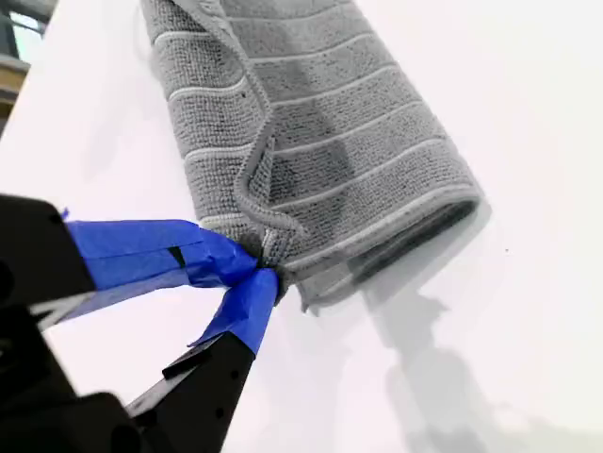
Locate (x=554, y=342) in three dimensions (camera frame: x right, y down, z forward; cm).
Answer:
(10.6, 4.9, 18.2)

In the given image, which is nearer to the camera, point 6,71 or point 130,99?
point 130,99

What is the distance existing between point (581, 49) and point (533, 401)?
14.9 centimetres

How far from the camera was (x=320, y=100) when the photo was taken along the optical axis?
0.203 metres

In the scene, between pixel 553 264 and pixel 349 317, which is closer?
pixel 553 264

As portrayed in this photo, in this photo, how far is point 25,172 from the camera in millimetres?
629

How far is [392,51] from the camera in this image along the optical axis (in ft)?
0.764

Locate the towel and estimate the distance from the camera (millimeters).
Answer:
[320,142], 191 millimeters

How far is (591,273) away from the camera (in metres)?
0.174

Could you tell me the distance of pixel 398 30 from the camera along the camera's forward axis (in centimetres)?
23.1

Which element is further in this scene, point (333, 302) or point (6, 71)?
point (6, 71)

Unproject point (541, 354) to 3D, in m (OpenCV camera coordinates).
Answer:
(0.102, 0.055, 0.185)

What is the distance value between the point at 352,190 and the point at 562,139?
9.0 centimetres

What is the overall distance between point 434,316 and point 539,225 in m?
0.065

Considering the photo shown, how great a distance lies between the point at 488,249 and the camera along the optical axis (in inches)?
7.84

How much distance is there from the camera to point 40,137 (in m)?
0.594

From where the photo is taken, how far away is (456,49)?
8.24 inches

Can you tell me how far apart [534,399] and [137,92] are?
40.9 cm
